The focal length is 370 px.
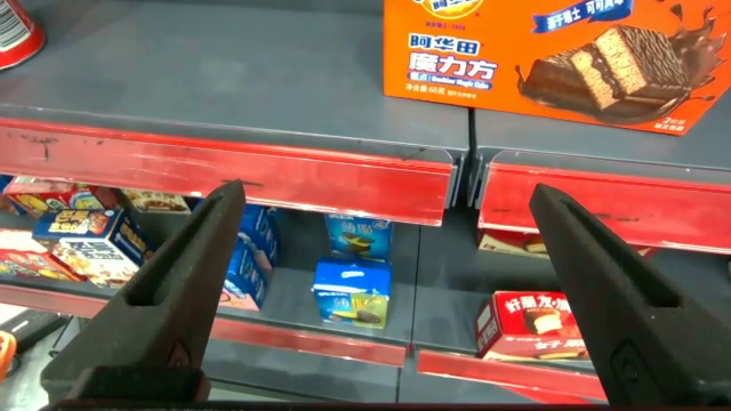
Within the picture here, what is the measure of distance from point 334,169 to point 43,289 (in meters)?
0.648

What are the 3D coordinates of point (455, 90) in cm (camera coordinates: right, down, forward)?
(5.6, -7.0, 22.8)

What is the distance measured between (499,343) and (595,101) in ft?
1.153

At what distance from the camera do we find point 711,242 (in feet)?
0.722

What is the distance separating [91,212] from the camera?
52.2cm

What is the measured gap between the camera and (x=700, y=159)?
0.207m

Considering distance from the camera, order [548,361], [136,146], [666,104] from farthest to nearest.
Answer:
[548,361]
[136,146]
[666,104]

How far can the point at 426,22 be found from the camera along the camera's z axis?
0.650 feet

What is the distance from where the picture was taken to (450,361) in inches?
21.51

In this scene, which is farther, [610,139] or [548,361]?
[548,361]

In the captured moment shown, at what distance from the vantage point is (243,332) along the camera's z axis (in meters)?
0.579

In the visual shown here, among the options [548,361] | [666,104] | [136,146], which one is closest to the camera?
[666,104]

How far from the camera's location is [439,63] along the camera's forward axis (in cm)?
21.5

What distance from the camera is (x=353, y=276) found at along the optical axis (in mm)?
480

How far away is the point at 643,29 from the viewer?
17.7cm

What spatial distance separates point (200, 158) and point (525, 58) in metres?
0.204

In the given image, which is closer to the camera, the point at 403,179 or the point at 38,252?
the point at 403,179

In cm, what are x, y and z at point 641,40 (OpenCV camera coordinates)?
(13.7, -8.1, 18.1)

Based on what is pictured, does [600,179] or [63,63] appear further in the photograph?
[63,63]

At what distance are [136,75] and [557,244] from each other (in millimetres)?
290

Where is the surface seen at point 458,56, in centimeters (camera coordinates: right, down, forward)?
(5.4, -8.4, 21.0)

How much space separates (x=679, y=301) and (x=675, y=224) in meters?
0.184

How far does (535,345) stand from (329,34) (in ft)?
1.424
